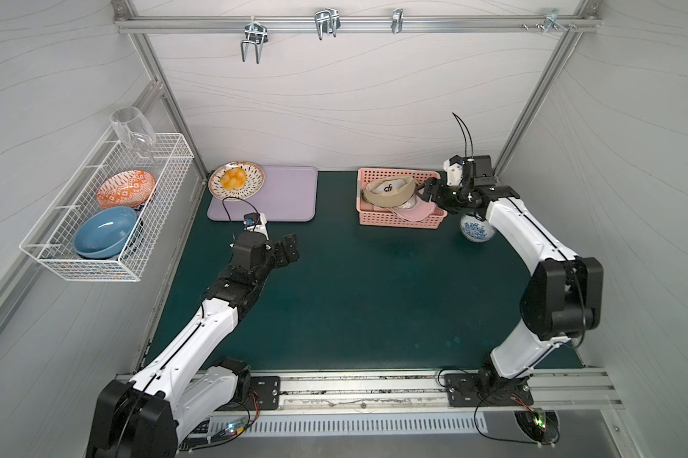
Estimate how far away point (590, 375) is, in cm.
79.3
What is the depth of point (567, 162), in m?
0.90
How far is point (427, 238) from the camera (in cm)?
104.7
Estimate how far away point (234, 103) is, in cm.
102.2
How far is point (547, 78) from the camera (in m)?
0.95
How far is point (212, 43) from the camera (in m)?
0.88
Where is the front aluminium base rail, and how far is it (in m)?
(387, 393), 0.761 m
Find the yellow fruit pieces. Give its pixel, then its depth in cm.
(235, 178), 116.0 cm
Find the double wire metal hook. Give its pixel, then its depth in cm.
(255, 33), 79.4 cm
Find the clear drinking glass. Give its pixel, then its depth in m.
(140, 135), 0.699 m
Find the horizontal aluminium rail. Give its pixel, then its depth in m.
(145, 21), 0.814 m
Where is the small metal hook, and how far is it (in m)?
(397, 26), 0.793 m
